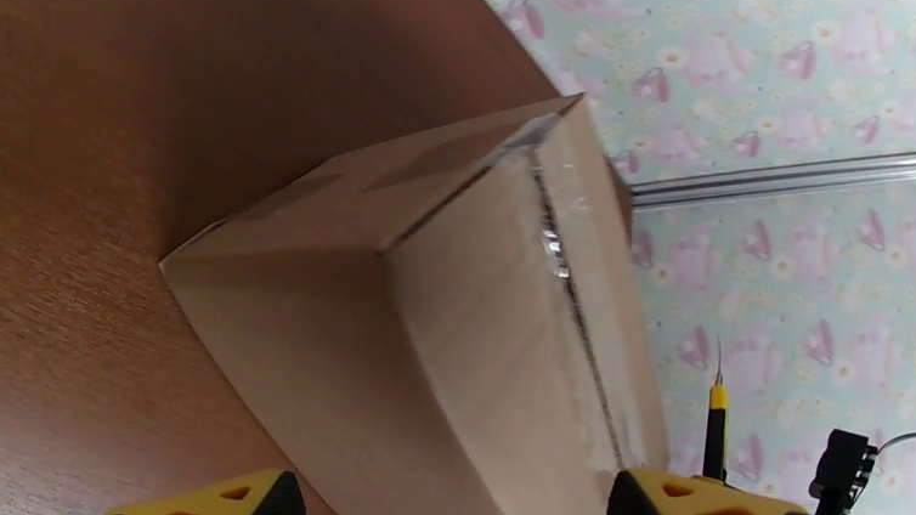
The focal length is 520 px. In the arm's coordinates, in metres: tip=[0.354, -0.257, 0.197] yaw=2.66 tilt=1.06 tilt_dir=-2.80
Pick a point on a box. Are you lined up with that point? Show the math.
Box: at (486, 343)
Spot straight below the gripper: (160, 390)
Gap right in the picture ~ 0.035 m
Gap up in the picture ~ 0.030 m
Picture right, in the arm's axes = (cos(yaw), sin(yaw)) = (cos(2.66), sin(2.66)) = (-0.886, 0.463)
Picture up, in the arm's axes = (-sin(yaw), cos(yaw)) = (-0.463, -0.886)
Move = gap right * picture right + gap up * picture up = 0.035 * (-0.886, 0.463) + 0.030 * (-0.463, -0.886) = (-0.045, -0.010) m
Target = tip + move = (0.354, -0.257) + (-0.045, -0.010) = (0.309, -0.267) m
Distance to move = sqrt((-0.045)**2 + (-0.010)**2) = 0.046 m
Lined up (within 0.02 m)? 0.046 >= 0.02, so no
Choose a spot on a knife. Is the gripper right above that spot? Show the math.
Knife: at (717, 428)
Spot straight below the gripper: (160, 390)
Gap right in the picture ~ 0.288 m
Gap up in the picture ~ -0.036 m
Picture right, in the arm's axes = (cos(yaw), sin(yaw)) = (cos(2.66), sin(2.66)) = (-0.886, 0.463)
Picture up, in the arm's axes = (-sin(yaw), cos(yaw)) = (-0.463, -0.886)
Move = gap right * picture right + gap up * picture up = 0.288 * (-0.886, 0.463) + (-0.036) * (-0.463, -0.886) = (-0.239, 0.165) m
Target = tip + move = (0.354, -0.257) + (-0.239, 0.165) = (0.115, -0.092) m
Distance to move = sqrt((-0.239)**2 + 0.165**2) = 0.290 m
Lined up (within 0.02 m)? 0.290 >= 0.02, so no
